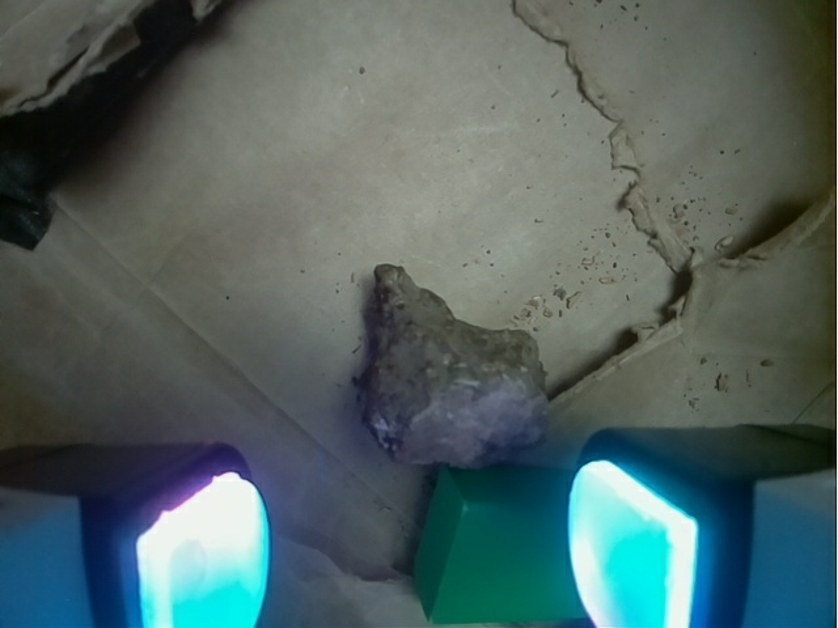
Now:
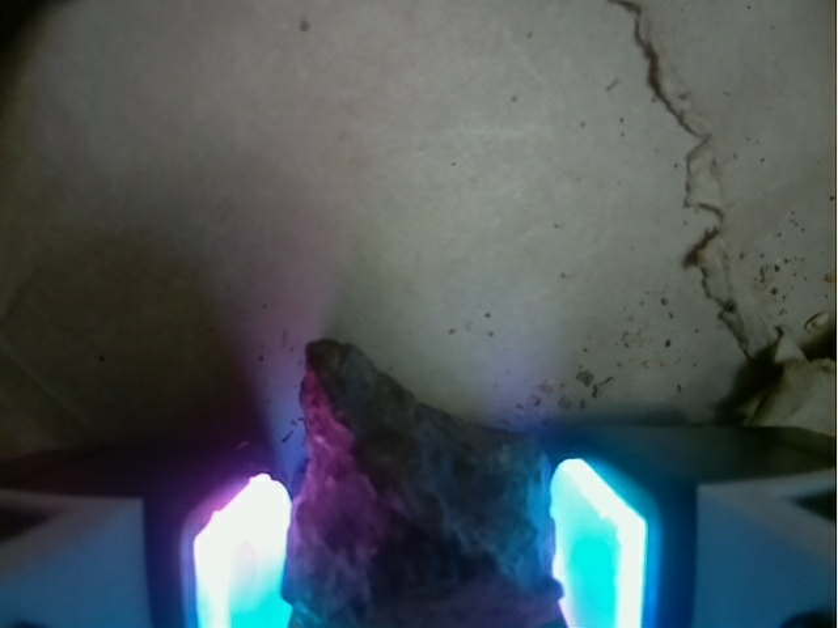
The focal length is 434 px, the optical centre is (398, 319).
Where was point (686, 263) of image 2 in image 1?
[619, 207]
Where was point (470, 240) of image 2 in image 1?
[473, 200]
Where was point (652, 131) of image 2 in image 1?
[584, 121]
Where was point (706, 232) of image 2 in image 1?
[629, 184]
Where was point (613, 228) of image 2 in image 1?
[565, 186]
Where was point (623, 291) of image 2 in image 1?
[578, 229]
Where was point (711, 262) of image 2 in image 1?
[635, 204]
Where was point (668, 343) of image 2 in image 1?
[615, 265]
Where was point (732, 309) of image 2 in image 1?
[655, 236]
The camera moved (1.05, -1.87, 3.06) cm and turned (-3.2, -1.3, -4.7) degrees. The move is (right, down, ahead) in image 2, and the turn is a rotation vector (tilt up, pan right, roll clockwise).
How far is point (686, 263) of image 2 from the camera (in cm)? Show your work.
In image 1: (619, 207)
Lens distortion: too large to triangulate
Depth ≈ 6.8 cm
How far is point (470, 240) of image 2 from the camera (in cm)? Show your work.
In image 1: (473, 200)
Lens distortion: small
Corrected for the turn = (473, 200) rotated by (3.2, 1.3, 4.7) degrees = (495, 180)
Disparity in y = 180 − 240 = -60 px
Pixels from centre = 180 − 319 = -139 px
Depth = (focal length × move down − pixels from centre × move ahead) / disparity = (434 × (-1.87) − (-139) × 3.06) / (-60) = (-811.58 − (-425.34)) / (-60) = -386.24 / (-60) = 6.4 cm
